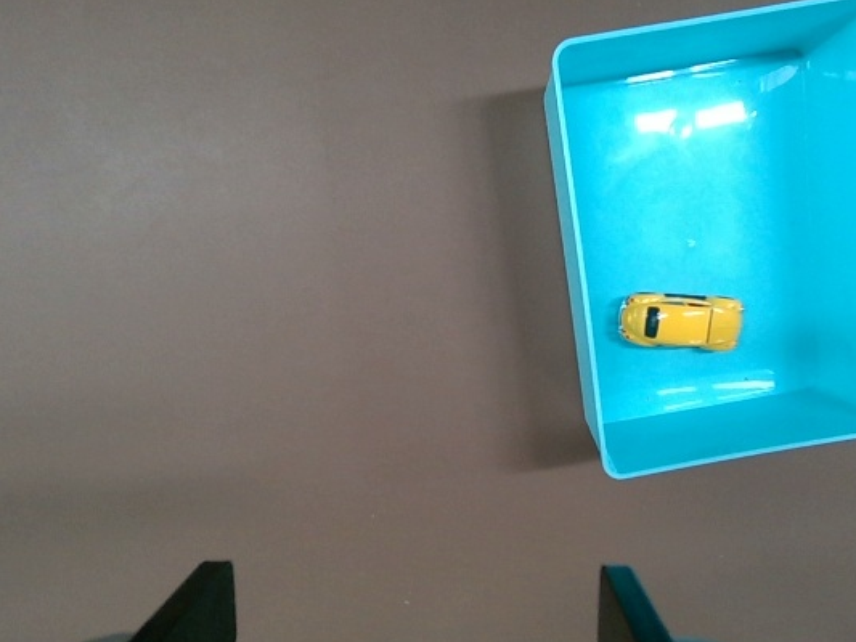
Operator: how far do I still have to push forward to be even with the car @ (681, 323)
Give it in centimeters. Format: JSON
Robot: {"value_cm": 37.7}
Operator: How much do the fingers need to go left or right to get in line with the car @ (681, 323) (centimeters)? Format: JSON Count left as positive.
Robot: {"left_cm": -20.1}
